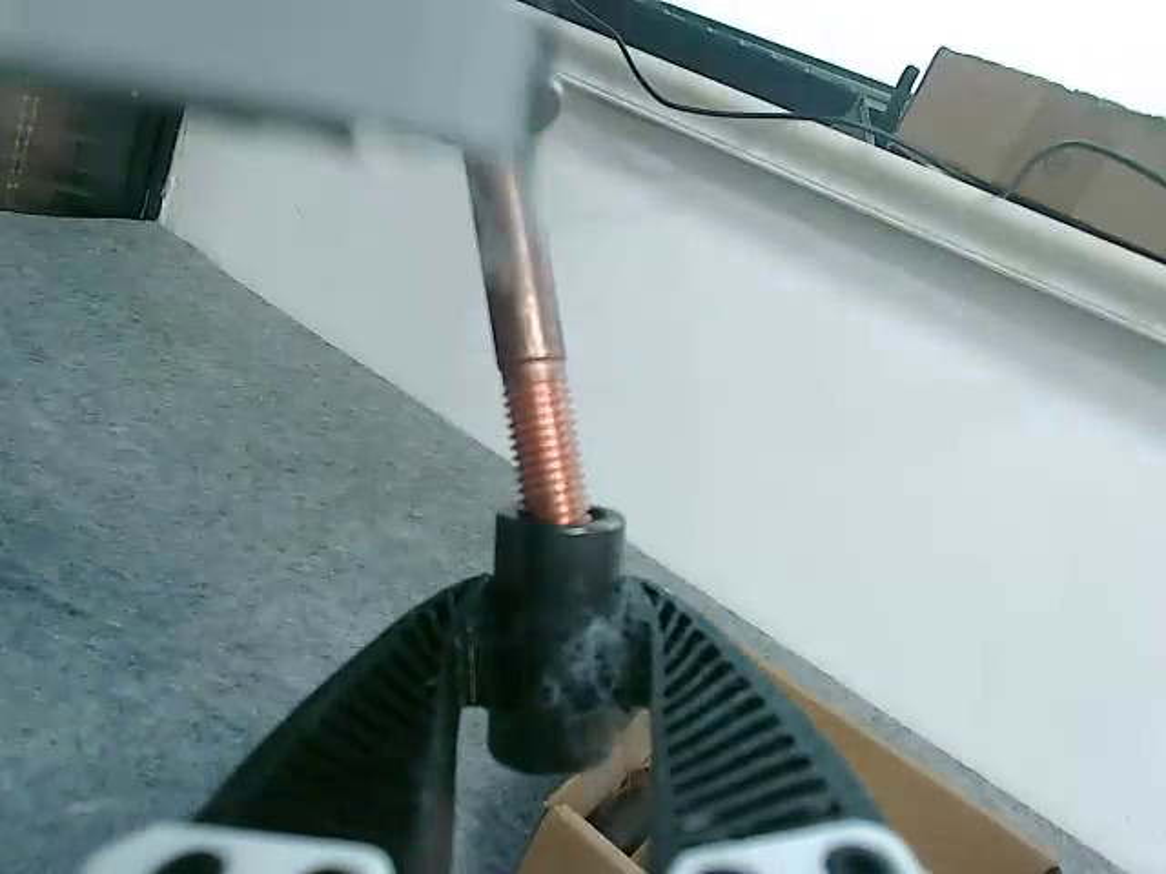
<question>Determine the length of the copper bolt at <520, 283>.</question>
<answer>5.2 cm</answer>
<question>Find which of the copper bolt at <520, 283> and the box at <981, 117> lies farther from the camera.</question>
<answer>the box</answer>
